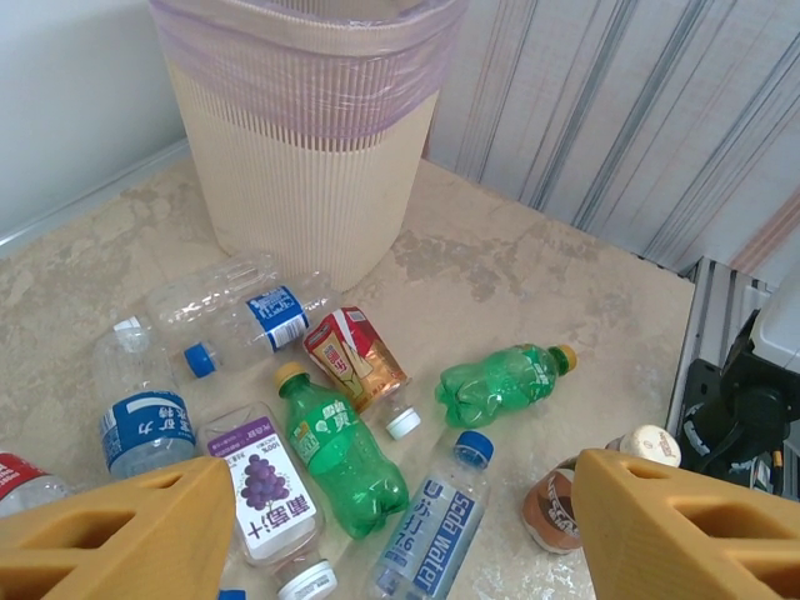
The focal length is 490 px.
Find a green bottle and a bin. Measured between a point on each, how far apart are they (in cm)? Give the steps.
Green bottle: at (338, 450), depth: about 38.6 cm
Bin: at (300, 163), depth: about 40.6 cm
Offset across the image: about 23.6 cm
Depth offset = 40.6 - 38.6 = 2.0 cm
Distance = sqrt(offset across the image^2 + depth offset^2) = sqrt(23.6^2 + 2.0^2) = 23.7 cm
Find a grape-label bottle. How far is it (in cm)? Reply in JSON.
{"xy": [263, 488], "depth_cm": 37.3}
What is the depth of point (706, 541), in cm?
5.9
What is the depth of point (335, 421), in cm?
39.5
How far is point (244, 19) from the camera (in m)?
0.330
